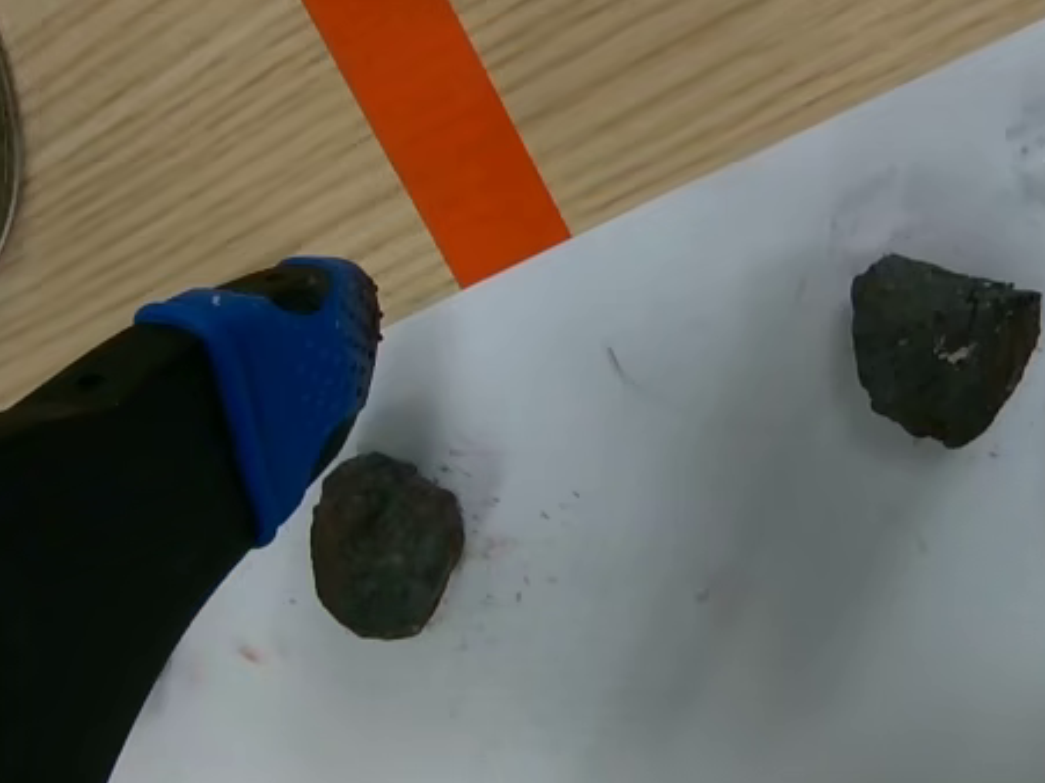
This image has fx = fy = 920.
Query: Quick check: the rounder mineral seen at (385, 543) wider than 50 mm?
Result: Nope
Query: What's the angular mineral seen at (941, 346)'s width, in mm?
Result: 23 mm
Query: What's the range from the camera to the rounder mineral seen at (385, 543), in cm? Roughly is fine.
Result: 14 cm
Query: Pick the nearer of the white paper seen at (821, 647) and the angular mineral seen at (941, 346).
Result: The angular mineral
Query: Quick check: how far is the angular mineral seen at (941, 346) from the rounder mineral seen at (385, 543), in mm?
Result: 86 mm
